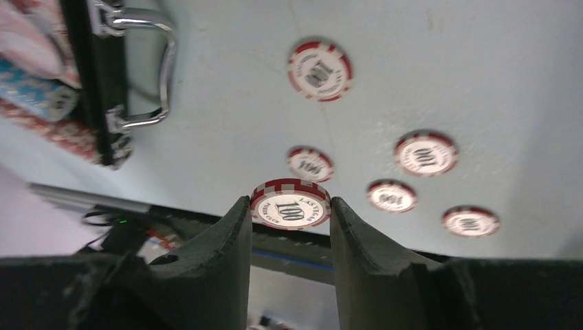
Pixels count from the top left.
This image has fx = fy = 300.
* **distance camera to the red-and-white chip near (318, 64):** 17.5cm
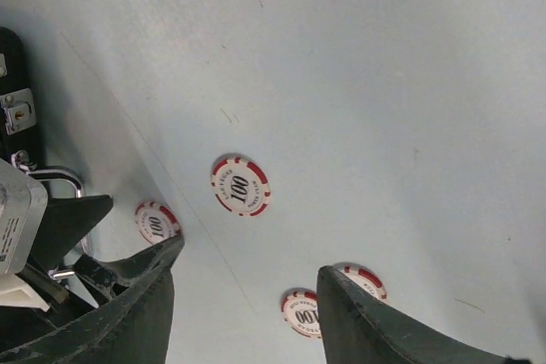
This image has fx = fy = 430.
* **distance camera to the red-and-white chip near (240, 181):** 26.6cm
